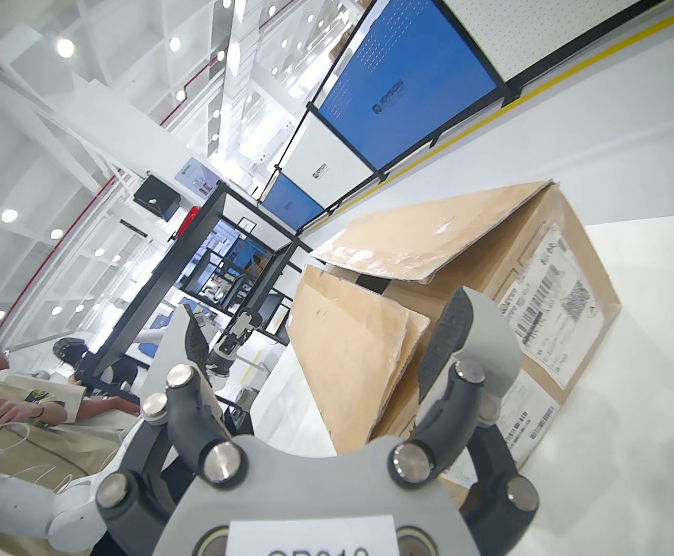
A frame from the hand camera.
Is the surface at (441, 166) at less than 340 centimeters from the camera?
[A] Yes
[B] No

A

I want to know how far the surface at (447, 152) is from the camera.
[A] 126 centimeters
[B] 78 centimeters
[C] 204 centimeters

C

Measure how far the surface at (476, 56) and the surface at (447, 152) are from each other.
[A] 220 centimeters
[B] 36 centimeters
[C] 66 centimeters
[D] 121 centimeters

C

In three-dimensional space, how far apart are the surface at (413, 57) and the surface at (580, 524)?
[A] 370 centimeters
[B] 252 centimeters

B

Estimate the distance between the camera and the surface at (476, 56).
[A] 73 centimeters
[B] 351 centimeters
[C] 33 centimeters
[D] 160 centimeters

D

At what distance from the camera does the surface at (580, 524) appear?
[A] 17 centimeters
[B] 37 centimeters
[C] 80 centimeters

A

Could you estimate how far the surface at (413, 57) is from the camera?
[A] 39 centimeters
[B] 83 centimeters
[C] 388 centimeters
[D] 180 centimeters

D

